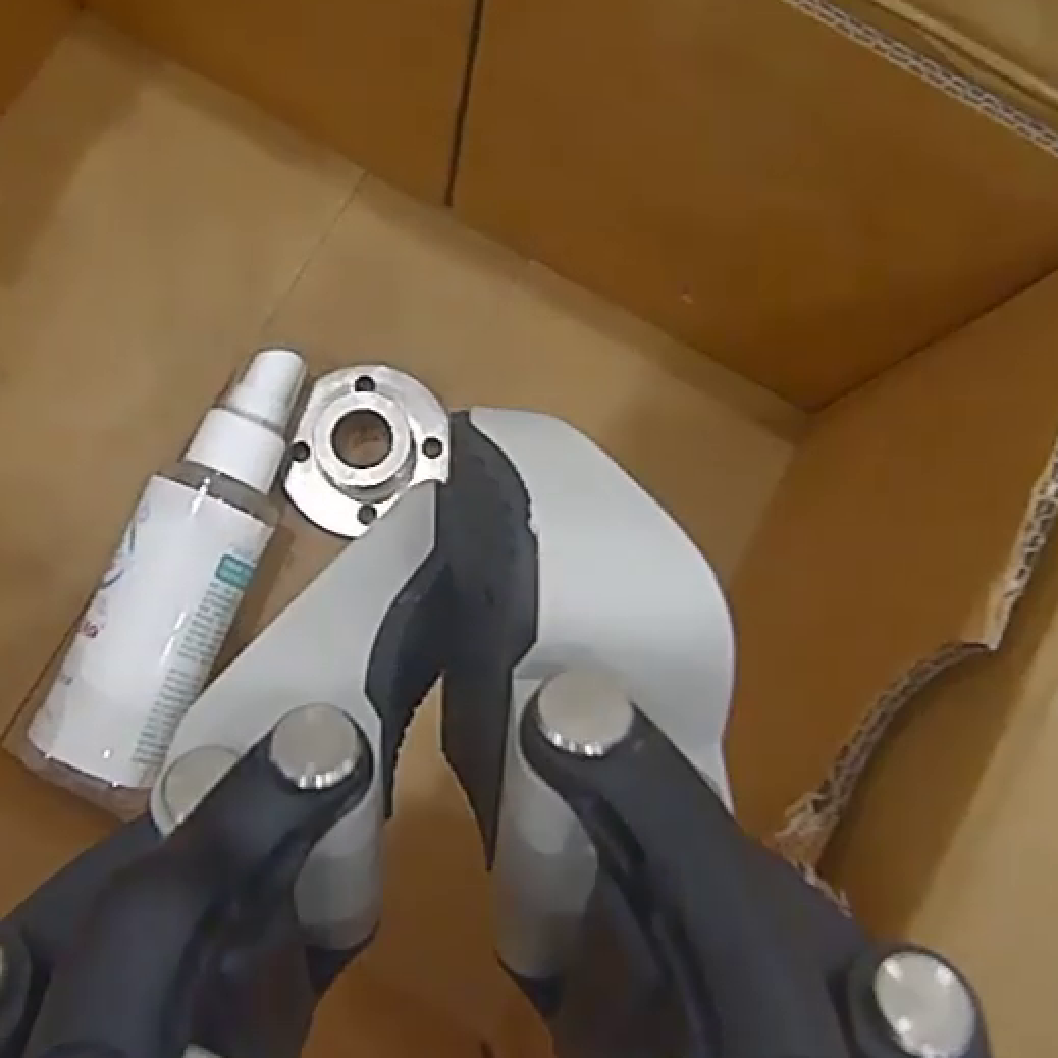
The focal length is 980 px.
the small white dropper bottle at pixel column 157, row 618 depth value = 11 inches
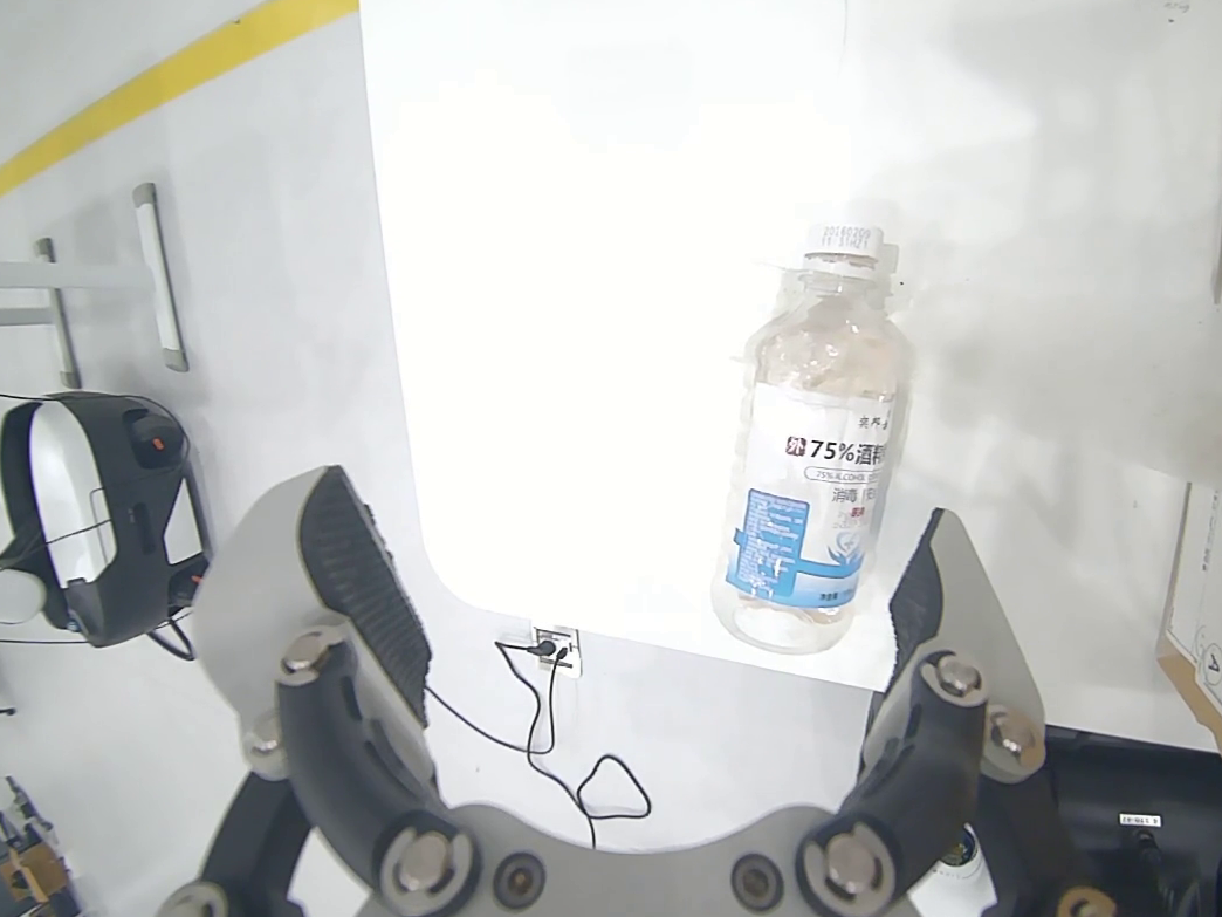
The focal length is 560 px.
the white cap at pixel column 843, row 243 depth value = 8 inches
